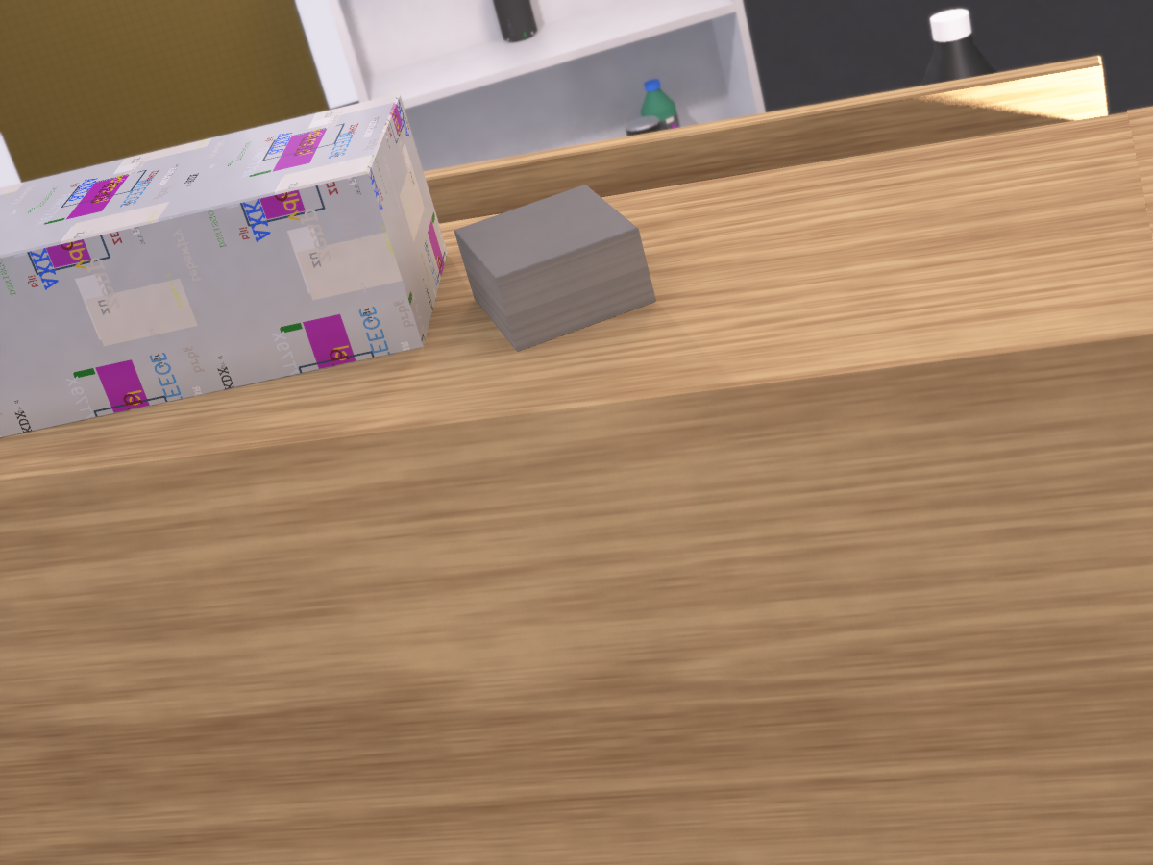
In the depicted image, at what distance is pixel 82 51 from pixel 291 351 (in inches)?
108.85

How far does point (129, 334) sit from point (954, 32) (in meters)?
0.934

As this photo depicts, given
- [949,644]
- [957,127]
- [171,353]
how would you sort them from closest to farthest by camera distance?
1. [949,644]
2. [171,353]
3. [957,127]

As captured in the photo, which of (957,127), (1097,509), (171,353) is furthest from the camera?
(957,127)

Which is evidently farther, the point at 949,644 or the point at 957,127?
the point at 957,127

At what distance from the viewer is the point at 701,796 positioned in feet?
2.039

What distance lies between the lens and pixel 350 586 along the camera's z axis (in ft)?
1.988

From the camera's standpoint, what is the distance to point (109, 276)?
24.20 inches

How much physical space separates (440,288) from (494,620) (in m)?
0.139

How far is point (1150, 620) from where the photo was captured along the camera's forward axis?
55.0cm

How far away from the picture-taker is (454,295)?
661 mm

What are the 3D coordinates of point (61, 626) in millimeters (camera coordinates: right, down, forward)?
(-187, 70, 642)

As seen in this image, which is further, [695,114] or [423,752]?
[695,114]

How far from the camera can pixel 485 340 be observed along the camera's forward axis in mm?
617

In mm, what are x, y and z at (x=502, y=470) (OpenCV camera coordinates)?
(-24, 12, 570)

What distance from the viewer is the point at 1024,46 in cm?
454.7

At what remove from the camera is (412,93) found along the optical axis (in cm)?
316.1

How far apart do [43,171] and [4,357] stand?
2.790 meters

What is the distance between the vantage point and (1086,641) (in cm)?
55.8

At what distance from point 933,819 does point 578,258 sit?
22.7 cm

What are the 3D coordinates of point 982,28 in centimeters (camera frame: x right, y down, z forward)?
(109.3, -108.8, 476.6)

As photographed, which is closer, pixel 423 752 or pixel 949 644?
pixel 949 644

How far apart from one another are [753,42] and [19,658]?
474.0 centimetres
